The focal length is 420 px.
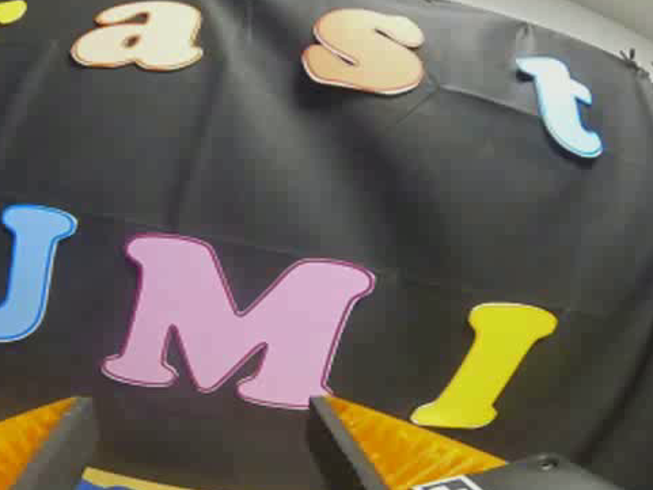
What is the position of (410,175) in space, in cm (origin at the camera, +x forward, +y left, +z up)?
(61.5, -13.5, 11.9)

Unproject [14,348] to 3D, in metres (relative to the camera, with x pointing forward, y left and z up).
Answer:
(0.494, 0.485, -0.188)

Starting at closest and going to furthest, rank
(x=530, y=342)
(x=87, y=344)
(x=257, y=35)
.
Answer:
(x=87, y=344) → (x=257, y=35) → (x=530, y=342)

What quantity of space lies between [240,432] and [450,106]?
68.8 centimetres

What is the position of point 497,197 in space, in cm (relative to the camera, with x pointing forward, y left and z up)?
(65.2, -30.5, 9.3)

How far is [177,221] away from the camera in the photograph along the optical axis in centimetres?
55.0

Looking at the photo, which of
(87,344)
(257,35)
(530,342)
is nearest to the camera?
(87,344)

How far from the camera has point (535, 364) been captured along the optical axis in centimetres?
68.9

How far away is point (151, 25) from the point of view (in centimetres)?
57.2

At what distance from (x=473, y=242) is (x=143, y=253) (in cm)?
51.0

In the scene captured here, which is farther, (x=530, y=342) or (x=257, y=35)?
(x=530, y=342)

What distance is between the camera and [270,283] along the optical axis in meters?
0.570

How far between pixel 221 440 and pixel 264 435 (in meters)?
0.067

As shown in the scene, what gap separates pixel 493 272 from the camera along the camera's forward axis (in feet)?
2.132

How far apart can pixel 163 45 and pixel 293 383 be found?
0.650 metres

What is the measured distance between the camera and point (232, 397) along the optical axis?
56.0 cm

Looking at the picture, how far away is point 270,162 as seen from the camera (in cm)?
57.6

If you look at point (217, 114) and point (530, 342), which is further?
point (530, 342)

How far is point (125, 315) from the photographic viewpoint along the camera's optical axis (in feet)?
1.739

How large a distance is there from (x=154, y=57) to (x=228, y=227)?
35.2cm

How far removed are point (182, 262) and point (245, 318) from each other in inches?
4.88

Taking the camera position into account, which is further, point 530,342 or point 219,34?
point 530,342

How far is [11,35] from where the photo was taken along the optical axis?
509 mm
